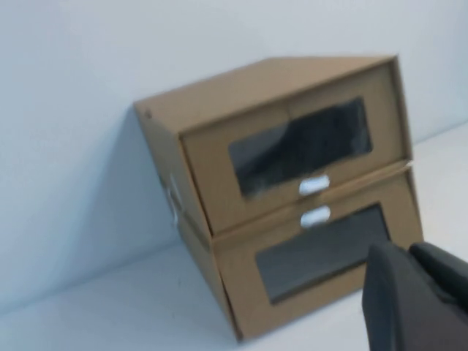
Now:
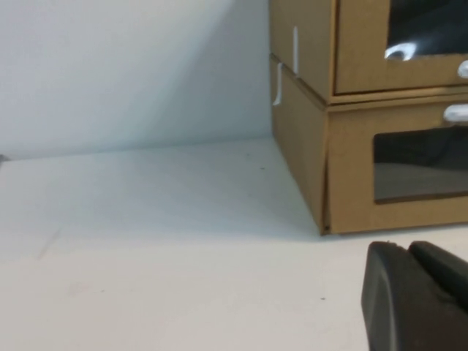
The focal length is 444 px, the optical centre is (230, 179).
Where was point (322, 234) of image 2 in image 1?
[238, 341]
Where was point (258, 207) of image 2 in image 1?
[182, 327]
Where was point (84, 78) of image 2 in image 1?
out of view
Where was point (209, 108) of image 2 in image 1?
[118, 235]
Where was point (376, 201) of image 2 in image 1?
[272, 301]
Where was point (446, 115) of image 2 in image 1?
[302, 224]
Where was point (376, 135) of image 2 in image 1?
[256, 252]
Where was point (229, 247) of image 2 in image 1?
out of view
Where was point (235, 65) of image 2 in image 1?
[130, 193]
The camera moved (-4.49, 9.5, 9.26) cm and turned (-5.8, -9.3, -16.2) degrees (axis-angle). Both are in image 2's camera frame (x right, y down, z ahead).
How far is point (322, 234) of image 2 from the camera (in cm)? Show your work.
Same point in image 1: (238, 341)
Lens distortion: small
Without the rotation = (238, 341) rotated by (5.8, 9.3, 16.2) degrees = (270, 299)
Shift in y = 299 - 234 = 65 px
Pixels from centre = 299 - 179 = 120 px
Depth = (focal length · move down - pixels from centre · move ahead) / shift = (444 · 9.5 - 120 · 9.26) / 65 = (4218 - 1111.2) / 65 = 3106.8 / 65 = 47.8 cm
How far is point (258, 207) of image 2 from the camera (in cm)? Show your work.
Same point in image 1: (182, 327)
Lens distortion: small
Without the rotation = (182, 327) rotated by (5.8, 9.3, 16.2) degrees = (222, 269)
Shift in y = 269 - 207 = 62 px
Pixels from centre = 269 - 179 = 90 px
Depth = (focal length · move down - pixels from centre · move ahead) / shift = (444 · 9.5 - 90 · 9.26) / 62 = (4218 - 833.4) / 62 = 3384.6 / 62 = 54.6 cm
